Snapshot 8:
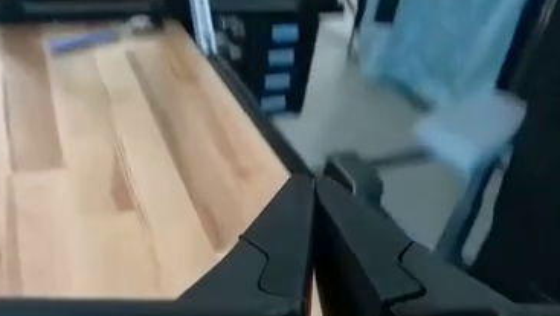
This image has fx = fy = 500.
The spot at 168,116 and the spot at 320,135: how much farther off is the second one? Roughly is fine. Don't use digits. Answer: one hundred sixty-four centimetres
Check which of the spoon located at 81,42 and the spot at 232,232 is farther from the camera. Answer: the spoon located at 81,42
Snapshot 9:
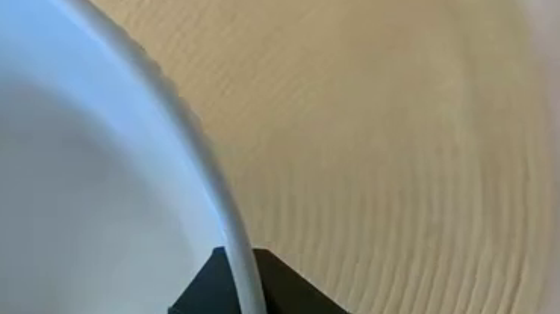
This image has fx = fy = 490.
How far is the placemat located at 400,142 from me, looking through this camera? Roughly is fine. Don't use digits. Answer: nineteen centimetres
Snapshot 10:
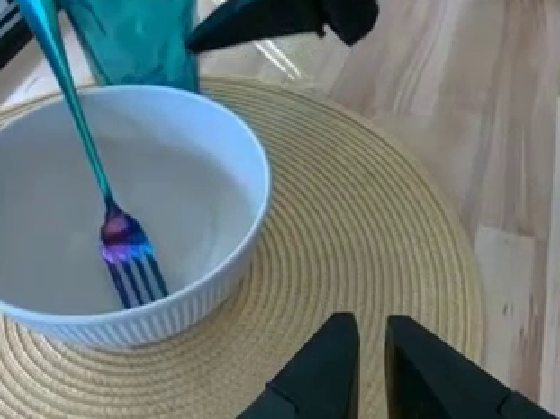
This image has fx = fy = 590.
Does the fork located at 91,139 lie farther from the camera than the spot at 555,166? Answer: no
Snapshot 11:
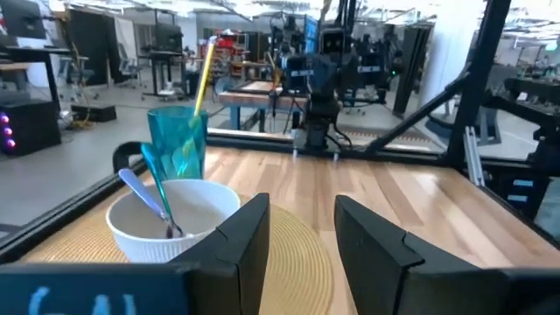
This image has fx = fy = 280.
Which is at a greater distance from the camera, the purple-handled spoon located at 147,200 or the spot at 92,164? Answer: the spot at 92,164
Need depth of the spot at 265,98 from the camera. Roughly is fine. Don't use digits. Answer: one hundred seventy-five centimetres
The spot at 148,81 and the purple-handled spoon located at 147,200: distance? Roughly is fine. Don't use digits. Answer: five hundred fifty-four centimetres
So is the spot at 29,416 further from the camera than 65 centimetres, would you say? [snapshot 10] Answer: no
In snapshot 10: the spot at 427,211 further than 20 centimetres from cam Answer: yes
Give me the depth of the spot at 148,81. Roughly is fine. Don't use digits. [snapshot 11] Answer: five hundred eighteen centimetres
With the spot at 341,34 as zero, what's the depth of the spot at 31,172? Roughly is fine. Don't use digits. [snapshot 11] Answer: one hundred ninety-two centimetres
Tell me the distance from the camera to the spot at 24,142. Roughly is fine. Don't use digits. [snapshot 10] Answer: thirty-one centimetres
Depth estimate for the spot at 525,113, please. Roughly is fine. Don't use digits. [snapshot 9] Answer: nineteen centimetres
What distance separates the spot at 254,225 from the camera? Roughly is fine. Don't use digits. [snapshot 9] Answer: eighteen centimetres
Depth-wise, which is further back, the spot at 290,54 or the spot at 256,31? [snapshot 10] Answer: the spot at 290,54
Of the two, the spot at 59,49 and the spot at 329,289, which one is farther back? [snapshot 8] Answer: the spot at 59,49
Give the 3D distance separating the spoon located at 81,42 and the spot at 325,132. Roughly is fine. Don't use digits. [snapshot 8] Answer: one hundred sixty-two centimetres
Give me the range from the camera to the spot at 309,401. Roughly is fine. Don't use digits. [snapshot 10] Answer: seven centimetres
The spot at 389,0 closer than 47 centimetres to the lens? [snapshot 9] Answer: yes
